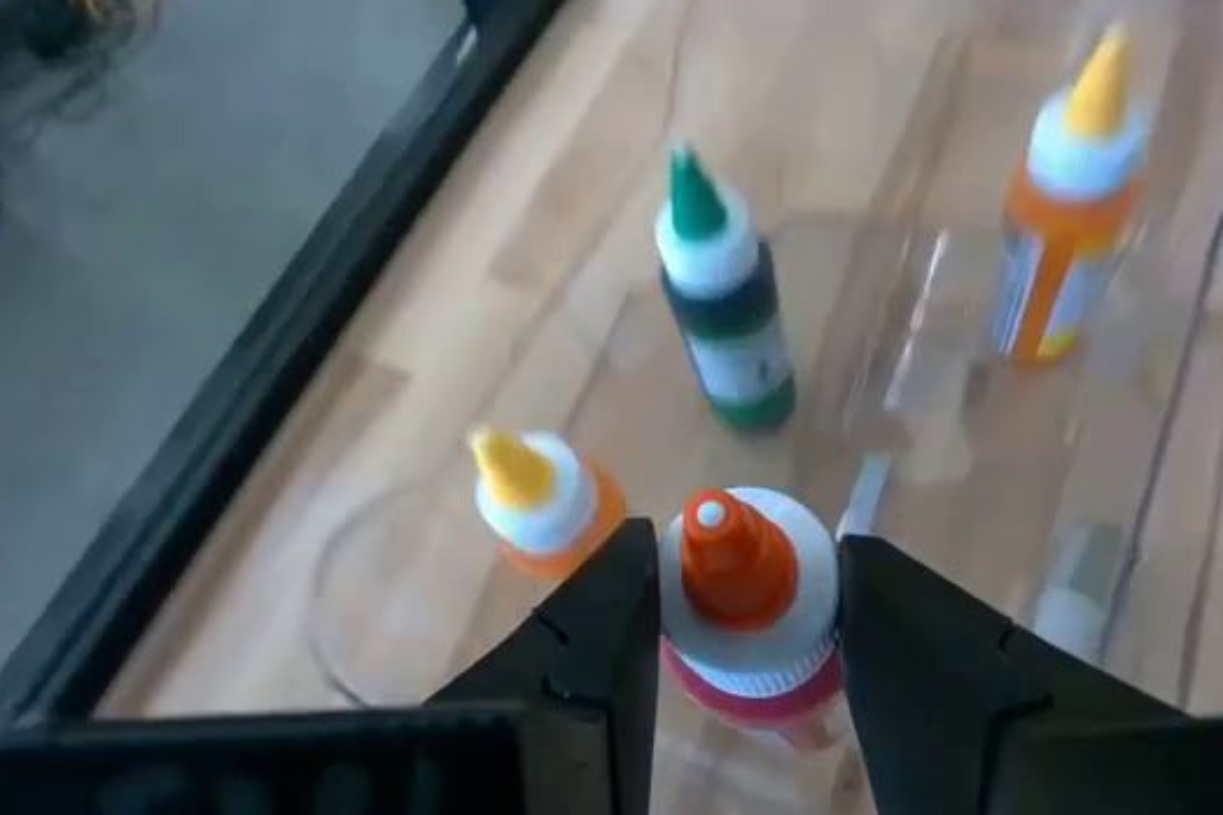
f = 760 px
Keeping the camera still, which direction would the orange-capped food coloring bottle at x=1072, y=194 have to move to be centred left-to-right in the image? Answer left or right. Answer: left
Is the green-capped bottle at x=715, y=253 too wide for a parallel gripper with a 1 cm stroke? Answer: yes
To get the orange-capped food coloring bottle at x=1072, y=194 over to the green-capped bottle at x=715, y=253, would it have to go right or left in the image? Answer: left
